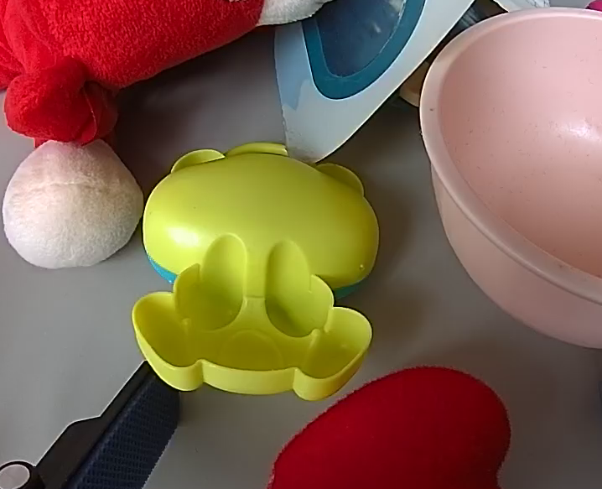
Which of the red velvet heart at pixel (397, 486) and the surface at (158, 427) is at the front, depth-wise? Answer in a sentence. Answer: Comparing how far the red velvet heart at pixel (397, 486) and the surface at (158, 427) are from the camera, the nearer is the red velvet heart at pixel (397, 486).
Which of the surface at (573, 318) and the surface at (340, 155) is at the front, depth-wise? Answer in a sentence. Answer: Comparing how far the surface at (573, 318) and the surface at (340, 155) are from the camera, the nearer is the surface at (573, 318).
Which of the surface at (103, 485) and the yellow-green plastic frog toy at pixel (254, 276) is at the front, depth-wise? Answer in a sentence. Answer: Comparing how far the surface at (103, 485) and the yellow-green plastic frog toy at pixel (254, 276) are from the camera, the nearer is the surface at (103, 485).
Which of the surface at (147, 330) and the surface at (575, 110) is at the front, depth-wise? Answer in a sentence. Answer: Comparing how far the surface at (147, 330) and the surface at (575, 110) are from the camera, the nearer is the surface at (147, 330).
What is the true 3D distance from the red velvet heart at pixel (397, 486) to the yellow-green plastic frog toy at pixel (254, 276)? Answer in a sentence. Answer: The vector from the red velvet heart at pixel (397, 486) to the yellow-green plastic frog toy at pixel (254, 276) has a length of 4.6 centimetres.
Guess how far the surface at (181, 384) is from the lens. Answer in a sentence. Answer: From the look of it, the surface at (181, 384) is 8.7 centimetres from the camera.
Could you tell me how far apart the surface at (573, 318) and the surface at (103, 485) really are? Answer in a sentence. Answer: The straight-line distance between the surface at (573, 318) and the surface at (103, 485) is 8.5 centimetres.
